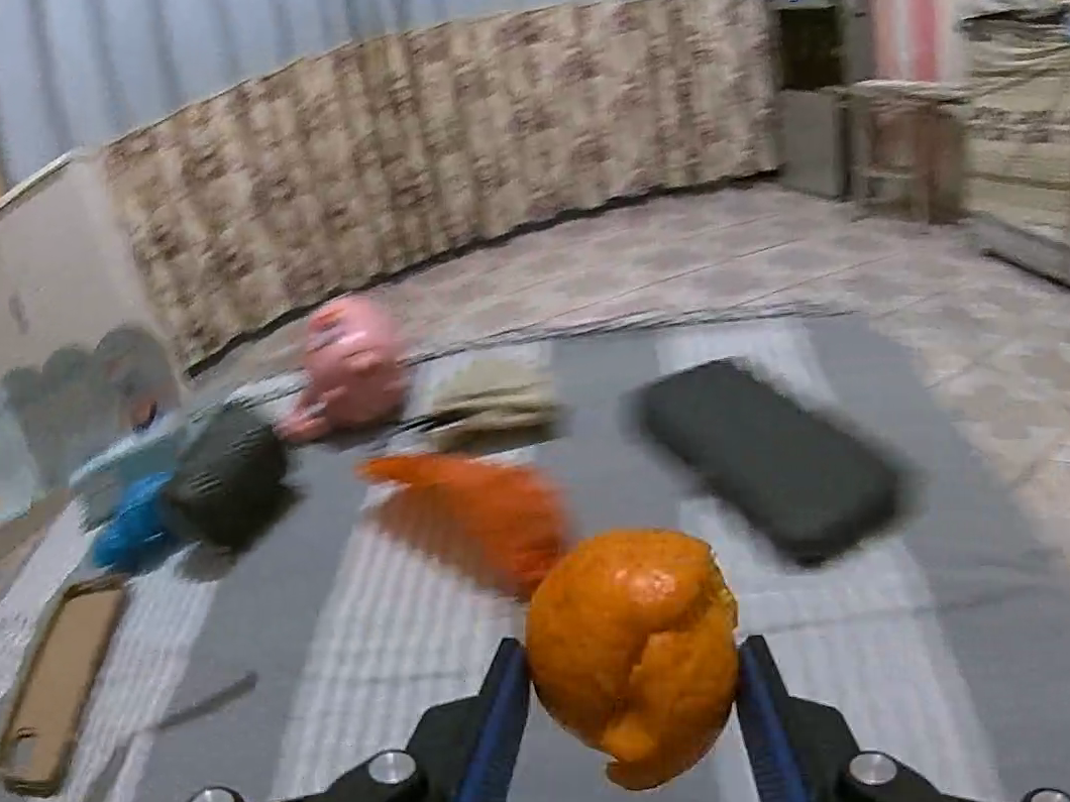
Q: Please check if the orange peel ball's width goes beyond 2 cm. Return a boolean.
A: true
Q: ok so the orange peel ball and the mat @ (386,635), which one is further away from the camera in this shot
A: That would be the mat.
